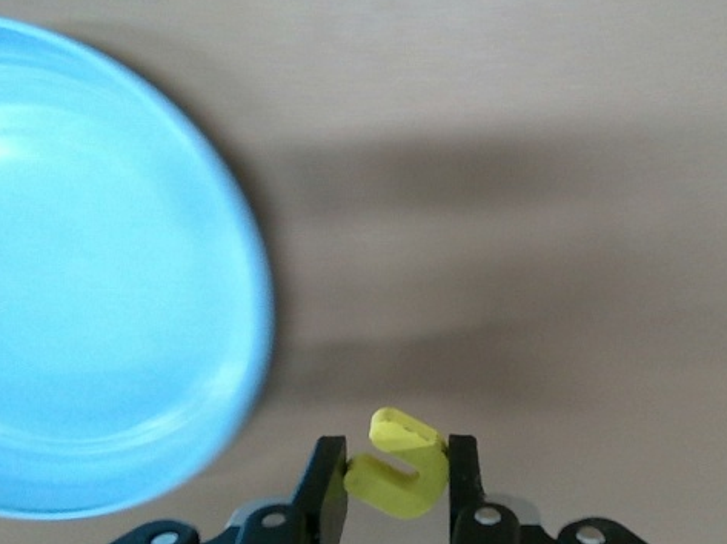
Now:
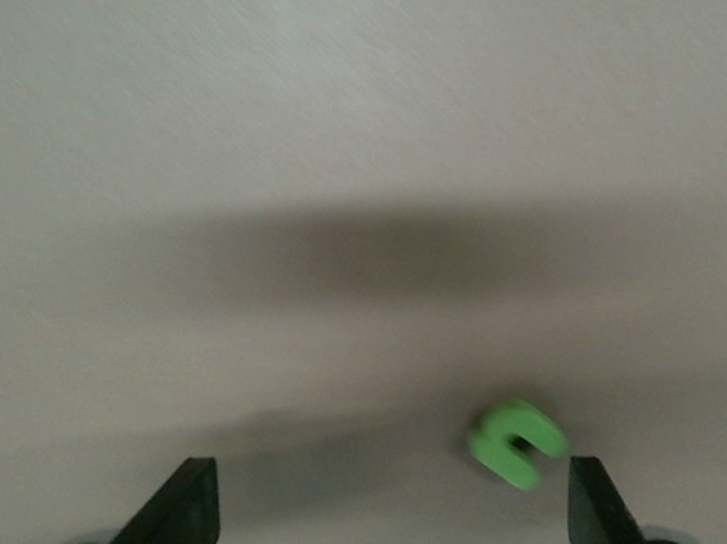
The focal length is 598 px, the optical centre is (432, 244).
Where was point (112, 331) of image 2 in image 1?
[558, 413]
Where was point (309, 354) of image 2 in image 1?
[691, 432]
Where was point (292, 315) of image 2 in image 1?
[683, 406]
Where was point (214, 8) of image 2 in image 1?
[659, 201]
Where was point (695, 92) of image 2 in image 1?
out of view
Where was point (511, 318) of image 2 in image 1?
out of view
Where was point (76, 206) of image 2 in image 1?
[545, 332]
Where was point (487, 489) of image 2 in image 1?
out of view
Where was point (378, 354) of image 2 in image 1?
out of view
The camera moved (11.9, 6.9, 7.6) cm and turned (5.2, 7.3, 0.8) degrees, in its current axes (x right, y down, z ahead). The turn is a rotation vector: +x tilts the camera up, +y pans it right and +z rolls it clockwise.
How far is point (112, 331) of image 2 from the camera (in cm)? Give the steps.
In image 1: (558, 413)
Lens distortion: small
With the camera's turn undone = (558, 413) rotated by (-5.2, -7.3, -0.8) degrees = (485, 468)
Parallax in x = 485 - 112 = 373 px
Pixels from centre = 485 - 432 = 53 px
Depth = (focal length * move right - pixels from centre * move ahead) / parallax = (598 * 11.9 - 53 * 7.6) / 373 = (7116.2 - 402.8) / 373 = 6713.4 / 373 = 18.0 cm
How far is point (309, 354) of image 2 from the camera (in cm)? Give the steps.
In image 1: (691, 432)
Lens distortion: small
With the camera's turn undone = (691, 432) rotated by (-5.2, -7.3, -0.8) degrees = (614, 480)
Parallax in x = 614 - 309 = 305 px
Pixels from centre = 614 - 432 = 182 px
Depth = (focal length * move right - pixels from centre * move ahead) / parallax = (598 * 11.9 - 182 * 7.6) / 305 = (7116.2 - 1383.2) / 305 = 5733 / 305 = 18.8 cm
